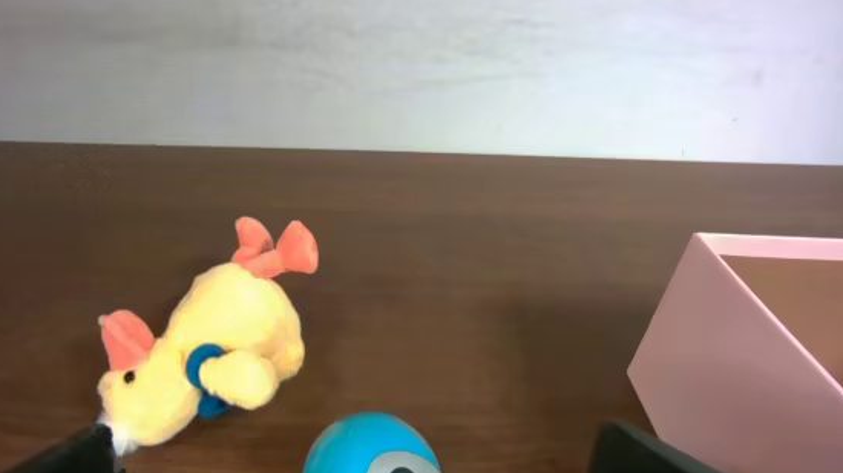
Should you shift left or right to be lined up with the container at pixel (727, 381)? right
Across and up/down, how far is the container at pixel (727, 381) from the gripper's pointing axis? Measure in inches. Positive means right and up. 6.7, -2.9
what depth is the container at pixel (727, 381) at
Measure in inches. 9.0
